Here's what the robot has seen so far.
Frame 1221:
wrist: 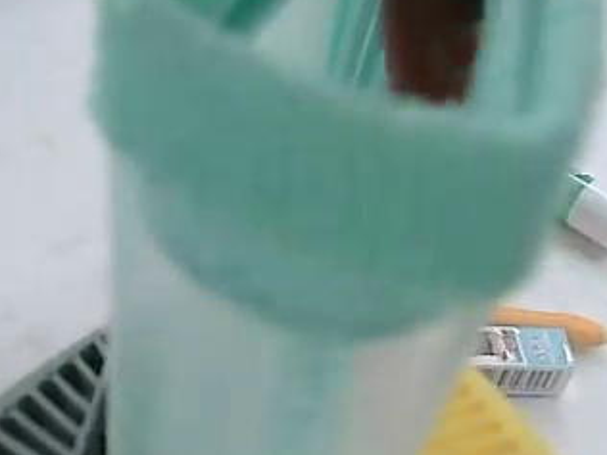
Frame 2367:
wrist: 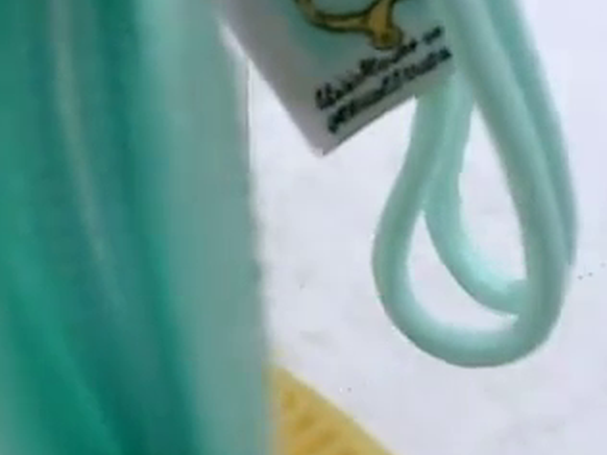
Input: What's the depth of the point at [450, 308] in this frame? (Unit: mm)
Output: 316
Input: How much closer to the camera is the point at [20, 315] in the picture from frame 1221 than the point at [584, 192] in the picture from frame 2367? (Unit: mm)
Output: 73
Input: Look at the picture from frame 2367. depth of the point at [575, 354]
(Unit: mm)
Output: 308
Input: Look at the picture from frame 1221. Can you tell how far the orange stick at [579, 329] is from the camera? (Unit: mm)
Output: 305
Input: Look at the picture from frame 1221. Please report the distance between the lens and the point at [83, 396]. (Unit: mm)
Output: 131
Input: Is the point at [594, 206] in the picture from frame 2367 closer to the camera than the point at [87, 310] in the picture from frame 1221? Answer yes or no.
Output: No
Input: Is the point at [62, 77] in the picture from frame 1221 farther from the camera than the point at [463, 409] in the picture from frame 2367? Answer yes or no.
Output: Yes
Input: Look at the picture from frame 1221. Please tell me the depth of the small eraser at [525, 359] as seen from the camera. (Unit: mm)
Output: 289
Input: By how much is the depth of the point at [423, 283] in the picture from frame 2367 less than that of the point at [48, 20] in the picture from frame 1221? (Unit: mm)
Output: 89
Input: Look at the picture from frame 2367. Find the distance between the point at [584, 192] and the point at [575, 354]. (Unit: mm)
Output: 85
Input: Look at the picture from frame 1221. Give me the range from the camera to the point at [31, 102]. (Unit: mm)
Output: 371
